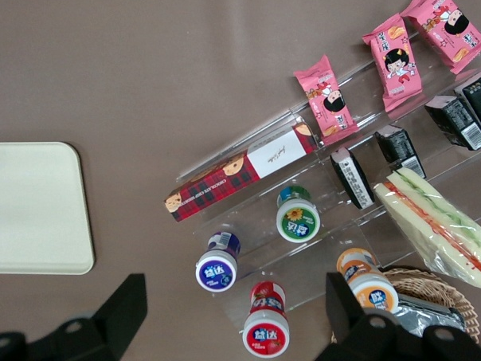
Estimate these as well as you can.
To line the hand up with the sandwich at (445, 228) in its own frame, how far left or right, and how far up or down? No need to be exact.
212 millimeters to the right, 32 millimeters down

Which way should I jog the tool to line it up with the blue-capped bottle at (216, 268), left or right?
left

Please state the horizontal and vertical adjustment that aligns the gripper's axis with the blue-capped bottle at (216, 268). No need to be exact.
47 millimeters to the left, 109 millimeters down

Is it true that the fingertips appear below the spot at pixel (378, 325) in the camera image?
no

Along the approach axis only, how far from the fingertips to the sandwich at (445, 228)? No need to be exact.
174 millimeters

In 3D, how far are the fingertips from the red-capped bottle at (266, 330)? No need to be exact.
238 millimeters

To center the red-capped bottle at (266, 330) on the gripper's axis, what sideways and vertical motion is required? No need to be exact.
18 millimeters to the right, 156 millimeters down

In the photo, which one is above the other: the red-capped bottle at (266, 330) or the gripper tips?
the gripper tips

